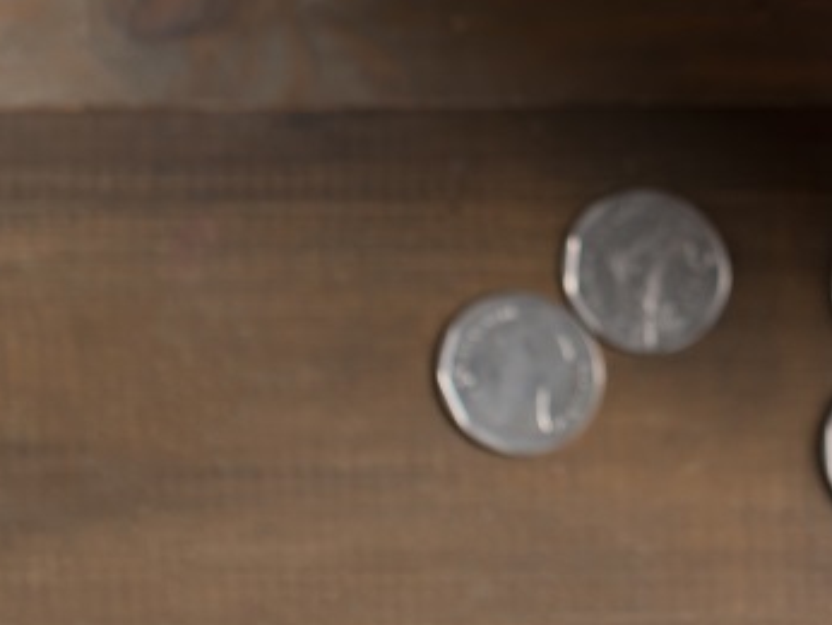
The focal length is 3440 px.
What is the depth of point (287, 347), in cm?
51.6
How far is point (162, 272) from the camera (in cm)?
51.8
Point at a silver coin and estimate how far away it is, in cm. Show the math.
Position in the image: (518, 373)
Opposite edges: (443, 335), (592, 414)
Span in the image = √((592 − 443)² + (414 − 335)²) = 169 px
Actual span ≈ 2.5 cm
Distance from the camera = focal length × actual span / span in the image = 3440 × 2.5 / 169 = 50.9 cm
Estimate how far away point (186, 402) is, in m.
0.516
